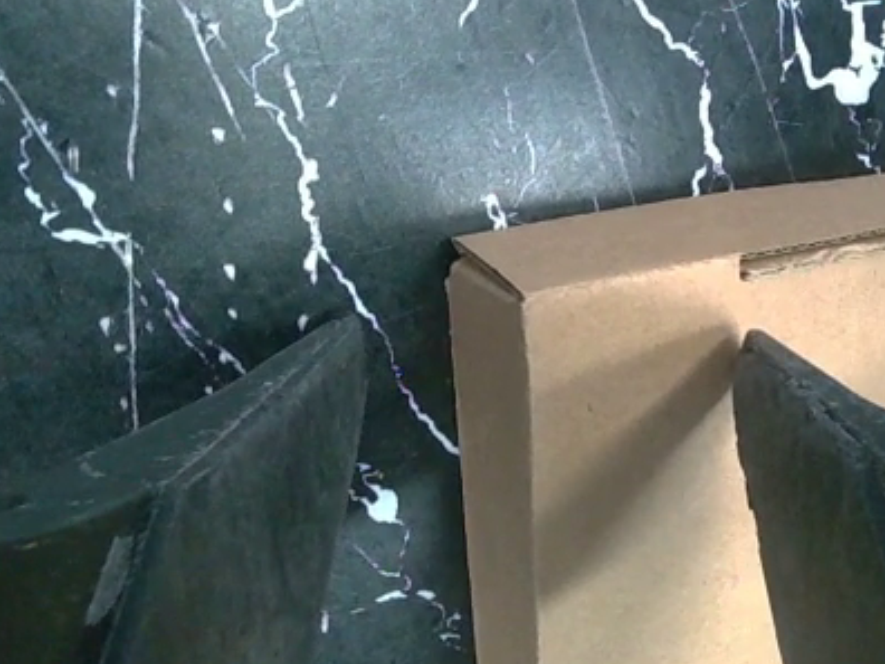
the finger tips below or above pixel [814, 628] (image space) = above
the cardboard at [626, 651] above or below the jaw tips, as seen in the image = below
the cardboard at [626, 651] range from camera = 15cm
